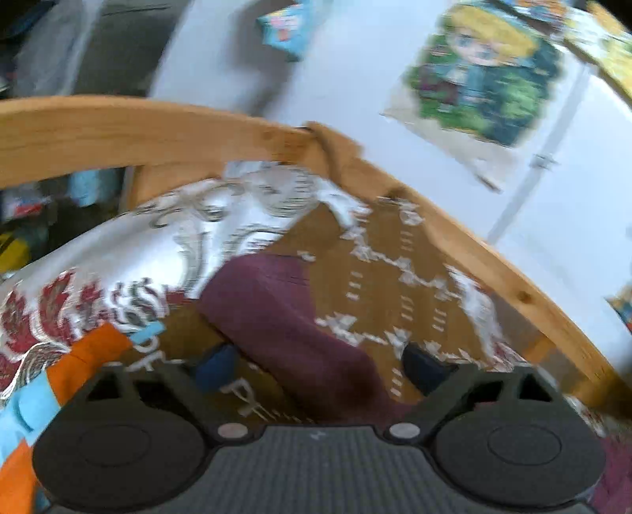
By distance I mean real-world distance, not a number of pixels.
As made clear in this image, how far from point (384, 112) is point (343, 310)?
40.4 cm

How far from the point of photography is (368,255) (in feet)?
0.853

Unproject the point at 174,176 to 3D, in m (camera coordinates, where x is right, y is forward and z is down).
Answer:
(-0.130, 0.226, -0.085)

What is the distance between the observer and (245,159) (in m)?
0.313

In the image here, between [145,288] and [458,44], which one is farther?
[458,44]

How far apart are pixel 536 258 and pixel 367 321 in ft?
1.345

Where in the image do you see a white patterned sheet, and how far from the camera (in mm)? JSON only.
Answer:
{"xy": [158, 241], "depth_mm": 179}

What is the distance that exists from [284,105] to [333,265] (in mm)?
447

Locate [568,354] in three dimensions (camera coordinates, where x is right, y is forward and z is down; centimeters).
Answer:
(46.0, 39.1, 15.1)

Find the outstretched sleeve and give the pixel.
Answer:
(277, 316)

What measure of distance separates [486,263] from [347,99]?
1.245ft

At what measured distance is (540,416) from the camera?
5.2cm

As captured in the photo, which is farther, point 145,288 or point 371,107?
point 371,107

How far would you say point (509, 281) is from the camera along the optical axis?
1.354 feet

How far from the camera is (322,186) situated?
0.311 meters

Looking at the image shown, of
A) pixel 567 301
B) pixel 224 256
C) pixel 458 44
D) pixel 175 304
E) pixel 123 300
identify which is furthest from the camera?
pixel 567 301

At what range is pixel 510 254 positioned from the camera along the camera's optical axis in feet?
1.493

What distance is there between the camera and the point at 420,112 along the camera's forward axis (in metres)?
0.439

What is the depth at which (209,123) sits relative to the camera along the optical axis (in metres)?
0.220
